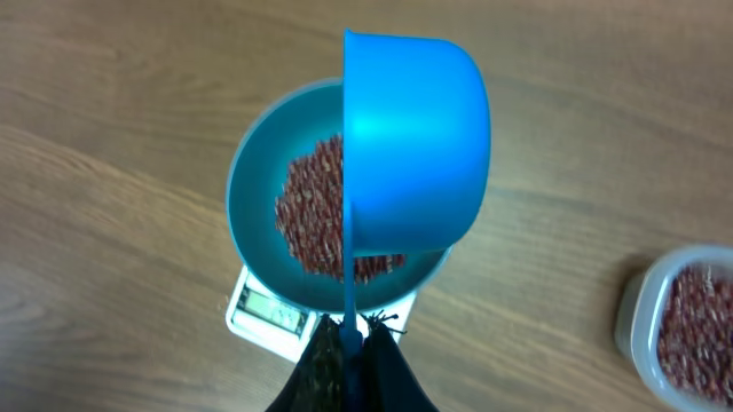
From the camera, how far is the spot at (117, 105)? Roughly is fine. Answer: ~0.41 m
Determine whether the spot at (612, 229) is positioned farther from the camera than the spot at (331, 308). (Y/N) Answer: Y
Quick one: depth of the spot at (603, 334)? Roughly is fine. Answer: ~0.32 m
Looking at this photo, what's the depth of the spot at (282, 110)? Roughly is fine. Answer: ~0.28 m
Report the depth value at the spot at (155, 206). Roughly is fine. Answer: ~0.38 m
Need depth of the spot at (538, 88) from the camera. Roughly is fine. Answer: ~0.36 m
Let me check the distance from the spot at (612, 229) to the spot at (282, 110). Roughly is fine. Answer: ~0.31 m
